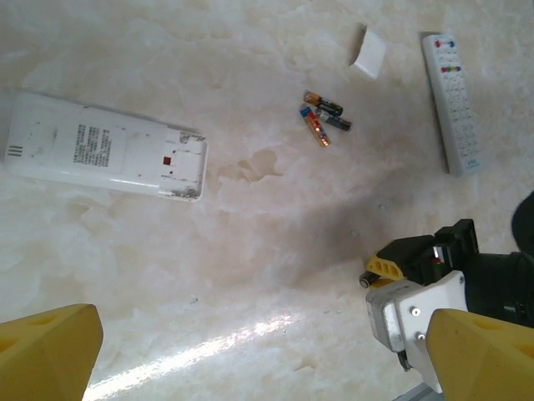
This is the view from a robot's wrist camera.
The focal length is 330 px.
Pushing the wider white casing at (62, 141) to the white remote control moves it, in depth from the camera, farther
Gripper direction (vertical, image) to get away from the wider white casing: down.
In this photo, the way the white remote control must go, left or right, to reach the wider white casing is left.
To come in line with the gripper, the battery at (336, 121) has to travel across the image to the left.
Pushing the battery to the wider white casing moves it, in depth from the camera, closer
